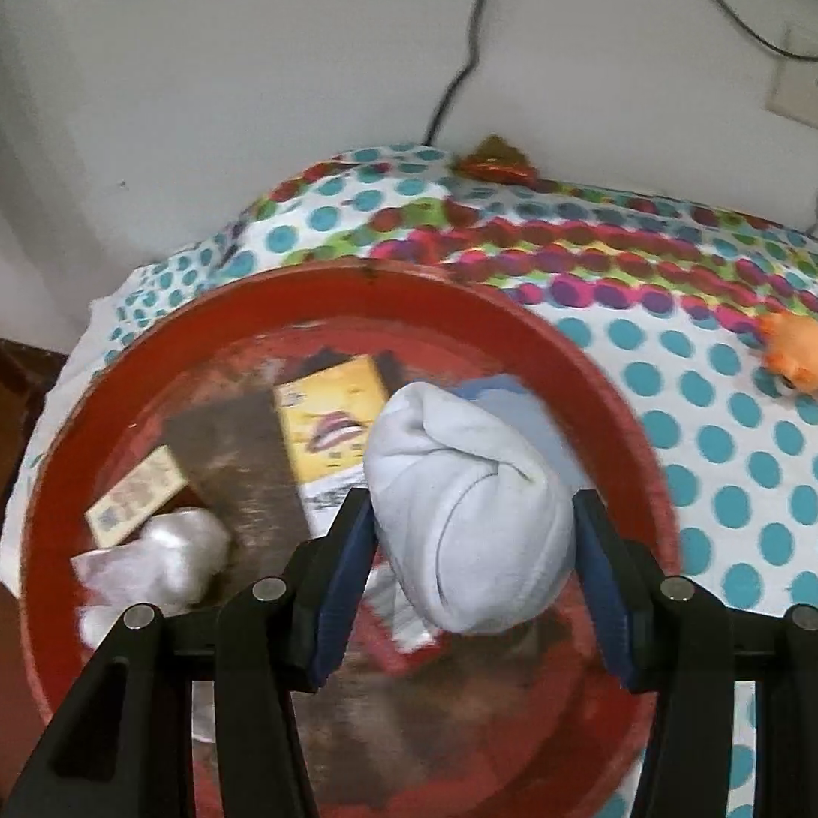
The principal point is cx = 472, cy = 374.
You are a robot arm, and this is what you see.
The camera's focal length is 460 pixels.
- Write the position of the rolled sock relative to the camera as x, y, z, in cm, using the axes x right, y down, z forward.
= (-0.1, 2.8, 9.7)
